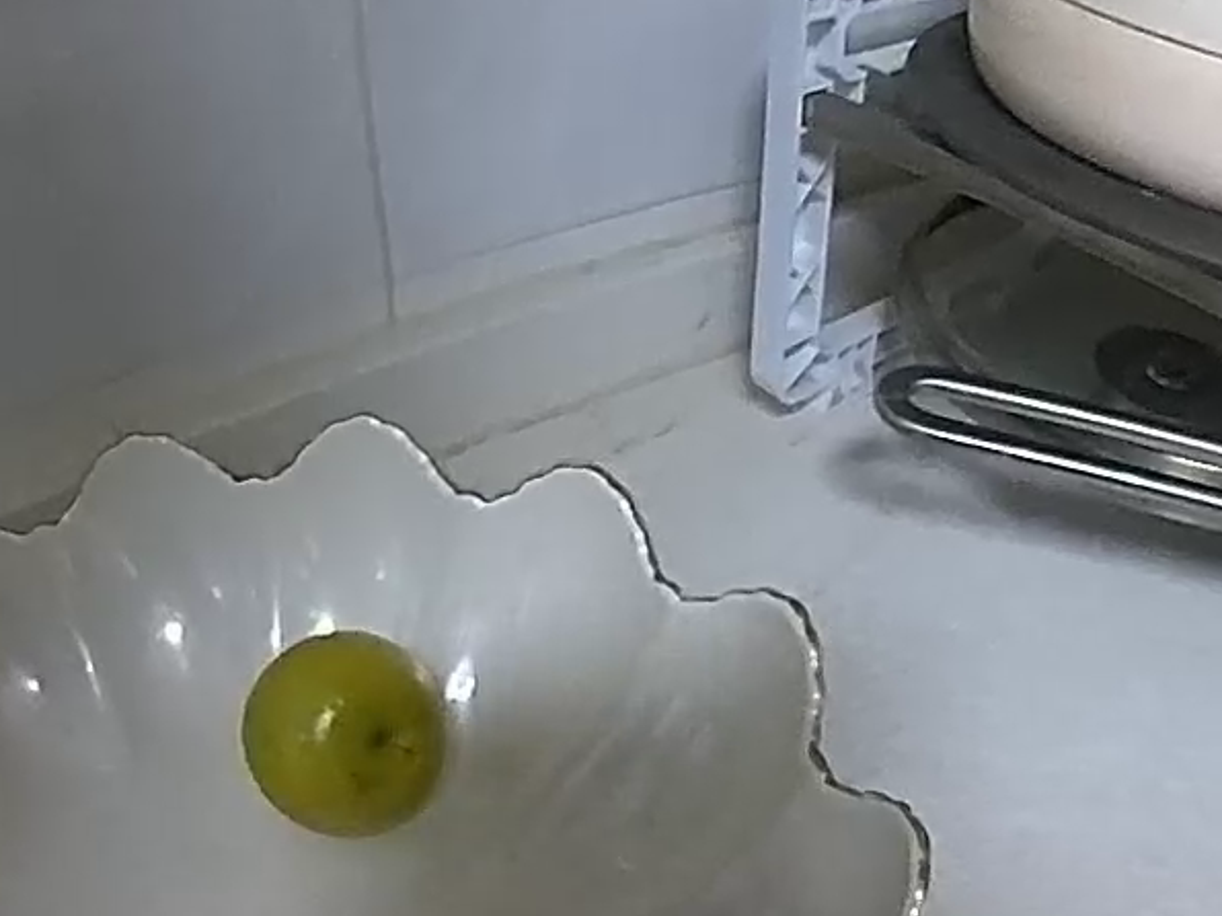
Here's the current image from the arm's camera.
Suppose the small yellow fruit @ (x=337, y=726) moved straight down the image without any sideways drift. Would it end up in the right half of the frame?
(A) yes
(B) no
(B) no
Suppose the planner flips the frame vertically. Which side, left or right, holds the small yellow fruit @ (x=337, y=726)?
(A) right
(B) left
(B) left
